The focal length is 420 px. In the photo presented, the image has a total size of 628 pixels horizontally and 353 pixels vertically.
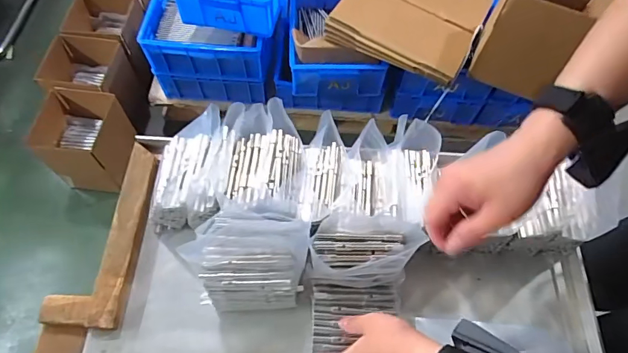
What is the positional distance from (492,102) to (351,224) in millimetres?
848

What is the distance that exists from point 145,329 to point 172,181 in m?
0.21

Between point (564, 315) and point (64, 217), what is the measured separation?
1327 millimetres

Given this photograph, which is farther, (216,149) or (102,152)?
(102,152)

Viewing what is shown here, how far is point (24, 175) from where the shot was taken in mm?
1361

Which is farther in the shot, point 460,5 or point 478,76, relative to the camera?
point 460,5

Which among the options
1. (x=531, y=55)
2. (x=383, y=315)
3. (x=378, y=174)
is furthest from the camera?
(x=531, y=55)

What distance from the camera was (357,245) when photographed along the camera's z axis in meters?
0.55

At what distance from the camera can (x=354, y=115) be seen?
4.414 ft

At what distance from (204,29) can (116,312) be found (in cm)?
88.5

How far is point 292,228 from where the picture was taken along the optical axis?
552 millimetres

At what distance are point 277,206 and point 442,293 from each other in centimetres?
27.8

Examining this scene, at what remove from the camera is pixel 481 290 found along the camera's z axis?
625mm

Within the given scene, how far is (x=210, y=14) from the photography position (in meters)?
1.11

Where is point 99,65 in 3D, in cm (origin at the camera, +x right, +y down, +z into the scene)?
(-71.5, -37.1, 140.3)

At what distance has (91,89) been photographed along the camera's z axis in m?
1.19

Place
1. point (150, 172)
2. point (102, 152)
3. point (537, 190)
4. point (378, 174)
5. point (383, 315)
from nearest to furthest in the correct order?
point (537, 190) → point (383, 315) → point (378, 174) → point (150, 172) → point (102, 152)

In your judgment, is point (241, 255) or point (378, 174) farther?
point (378, 174)

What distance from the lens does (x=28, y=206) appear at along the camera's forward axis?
127.8 centimetres

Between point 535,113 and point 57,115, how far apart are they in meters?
1.32

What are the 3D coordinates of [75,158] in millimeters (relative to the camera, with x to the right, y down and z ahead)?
(-654, -49, 1153)

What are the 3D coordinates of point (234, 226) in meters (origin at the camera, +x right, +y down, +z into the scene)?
(-0.104, 0.065, 0.546)

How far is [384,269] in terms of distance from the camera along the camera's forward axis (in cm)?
54.9
